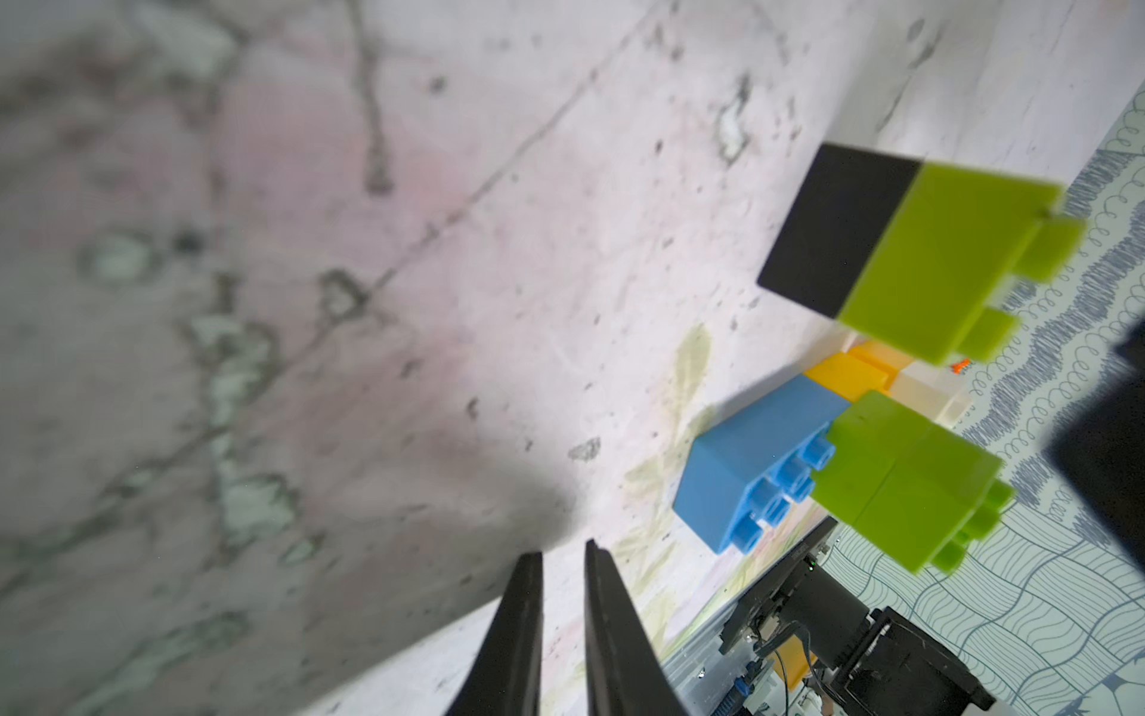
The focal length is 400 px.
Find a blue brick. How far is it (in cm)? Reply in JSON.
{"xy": [757, 458], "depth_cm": 11.5}
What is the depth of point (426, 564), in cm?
7.3
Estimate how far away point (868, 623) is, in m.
0.326
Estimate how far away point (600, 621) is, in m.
0.074
